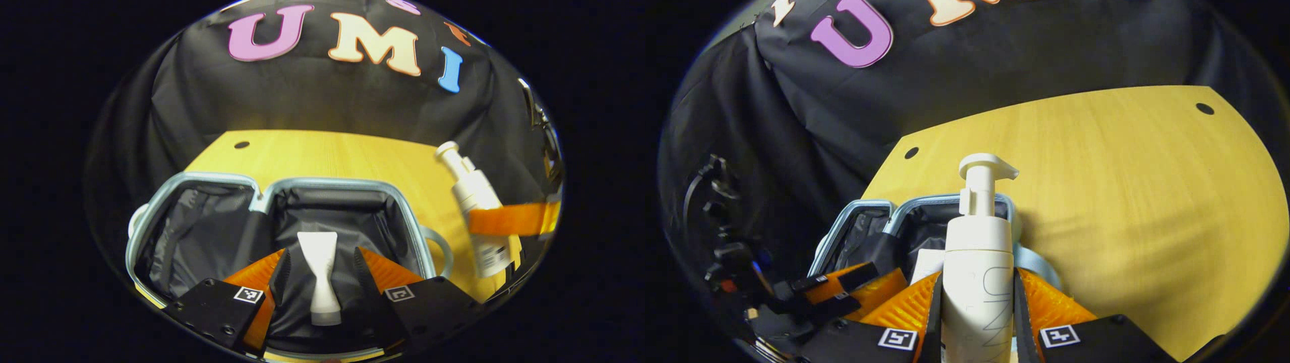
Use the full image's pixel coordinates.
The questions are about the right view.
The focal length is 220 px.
Give me the depth of the white pump bottle located at x=978, y=287. Use centimeters.
Around 11 centimeters.

Order the yellow wooden table located at x=1153, y=193 and point x=1141, y=88 by distance to the camera: which is closest?
The yellow wooden table located at x=1153, y=193 is the nearer one.

Tell me how far into the scene point x=851, y=137 sits, measured from the camera. Use centimeters.
It's 88 centimeters away.

